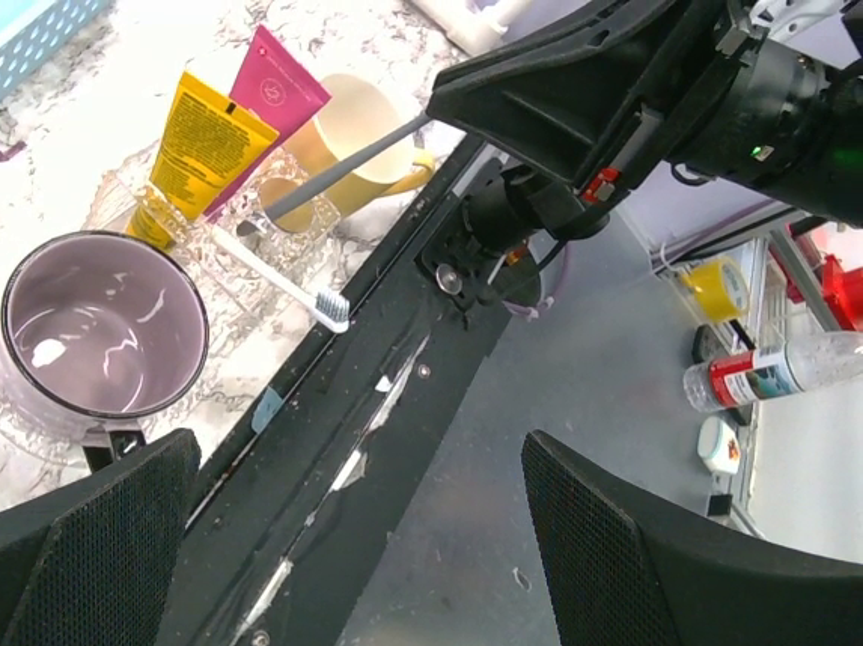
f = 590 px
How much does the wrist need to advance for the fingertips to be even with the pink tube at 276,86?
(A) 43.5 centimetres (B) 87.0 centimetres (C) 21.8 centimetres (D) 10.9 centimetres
(C)
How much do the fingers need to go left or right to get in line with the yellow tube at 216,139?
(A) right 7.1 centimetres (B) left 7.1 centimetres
(B)
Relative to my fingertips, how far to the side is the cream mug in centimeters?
left 1.2 centimetres
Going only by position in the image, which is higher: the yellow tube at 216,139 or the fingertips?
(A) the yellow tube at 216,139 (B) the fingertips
(A)
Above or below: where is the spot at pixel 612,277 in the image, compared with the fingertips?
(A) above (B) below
(A)
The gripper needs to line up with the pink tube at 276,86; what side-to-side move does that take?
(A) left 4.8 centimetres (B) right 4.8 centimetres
(A)
